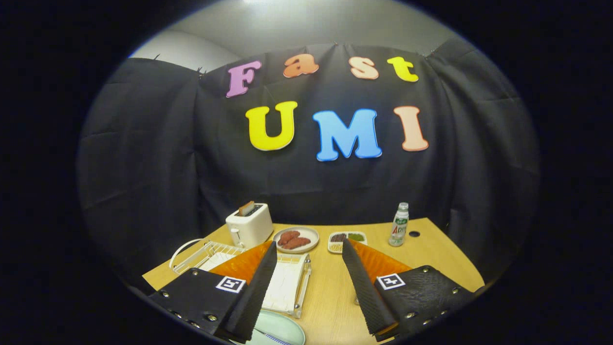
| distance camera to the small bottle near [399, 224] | 45 cm |
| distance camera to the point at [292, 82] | 80 cm |
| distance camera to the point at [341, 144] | 78 cm |
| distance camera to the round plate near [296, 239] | 60 cm |
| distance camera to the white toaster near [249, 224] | 52 cm |
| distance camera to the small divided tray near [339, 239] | 57 cm |
